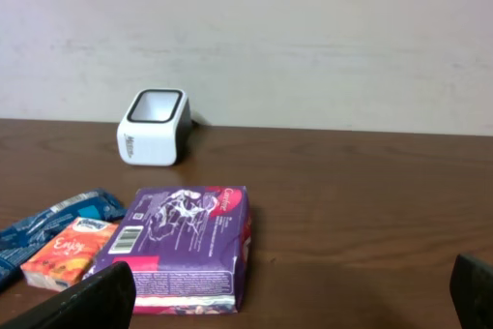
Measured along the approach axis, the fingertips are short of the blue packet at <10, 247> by 0.164m.
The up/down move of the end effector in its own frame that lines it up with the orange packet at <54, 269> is 0.117m down.
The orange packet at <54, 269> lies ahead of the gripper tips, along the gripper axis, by 0.137m.
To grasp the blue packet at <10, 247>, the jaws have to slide left.
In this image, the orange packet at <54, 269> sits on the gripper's left.
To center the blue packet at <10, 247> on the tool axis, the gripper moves 0.263m left and 0.115m down.
